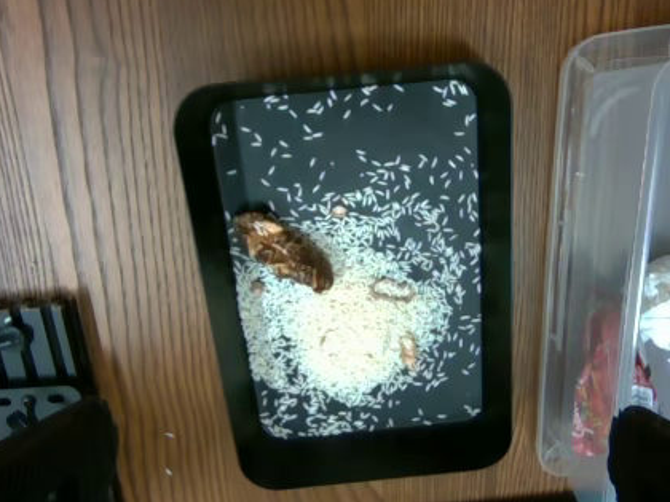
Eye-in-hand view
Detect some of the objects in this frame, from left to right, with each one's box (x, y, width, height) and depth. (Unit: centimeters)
1. black tray: [175, 64, 337, 425], 31.9 cm
2. brown dried food piece: [236, 212, 97, 81], 33.5 cm
3. brown dried food piece: [370, 277, 46, 26], 35.6 cm
4. brown dried food piece: [400, 333, 16, 40], 36.9 cm
5. red plastic packet: [571, 306, 85, 150], 34.8 cm

